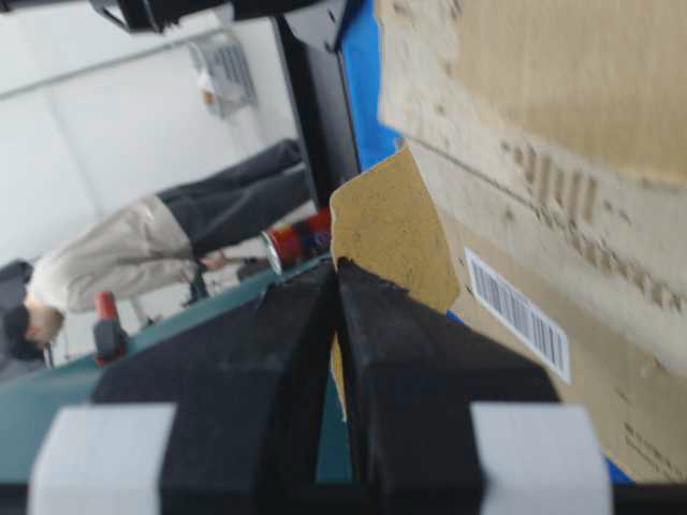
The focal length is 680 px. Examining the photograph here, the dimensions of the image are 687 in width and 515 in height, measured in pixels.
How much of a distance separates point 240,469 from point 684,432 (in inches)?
5.78

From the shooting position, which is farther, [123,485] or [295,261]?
[295,261]

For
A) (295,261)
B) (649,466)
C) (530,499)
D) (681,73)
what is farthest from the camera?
(295,261)

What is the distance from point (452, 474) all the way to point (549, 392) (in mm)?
15

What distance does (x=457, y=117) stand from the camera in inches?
7.98

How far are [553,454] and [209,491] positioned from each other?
0.103 ft

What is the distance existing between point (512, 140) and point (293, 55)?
52.2 centimetres

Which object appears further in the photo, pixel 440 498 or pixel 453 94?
pixel 453 94

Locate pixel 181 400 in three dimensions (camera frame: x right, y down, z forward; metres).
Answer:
(-0.015, 0.015, 0.069)

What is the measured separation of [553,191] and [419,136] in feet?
0.217

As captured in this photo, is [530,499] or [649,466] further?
[649,466]

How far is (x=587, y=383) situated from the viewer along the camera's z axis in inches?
8.17

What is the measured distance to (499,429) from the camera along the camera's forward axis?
66mm

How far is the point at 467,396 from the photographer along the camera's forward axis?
70mm

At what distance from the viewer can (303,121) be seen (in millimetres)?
727

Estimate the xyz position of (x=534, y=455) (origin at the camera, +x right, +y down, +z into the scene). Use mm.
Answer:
(19, 19, 63)

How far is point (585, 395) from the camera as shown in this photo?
0.701ft

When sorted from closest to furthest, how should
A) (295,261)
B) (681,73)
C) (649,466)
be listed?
(681,73), (649,466), (295,261)

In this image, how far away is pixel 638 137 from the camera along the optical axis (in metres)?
0.136

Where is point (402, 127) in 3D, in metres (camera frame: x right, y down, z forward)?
(0.024, -0.044, 0.237)

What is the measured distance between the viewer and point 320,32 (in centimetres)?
50.2

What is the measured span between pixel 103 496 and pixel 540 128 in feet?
0.454

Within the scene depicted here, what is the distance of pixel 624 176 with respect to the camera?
145 millimetres
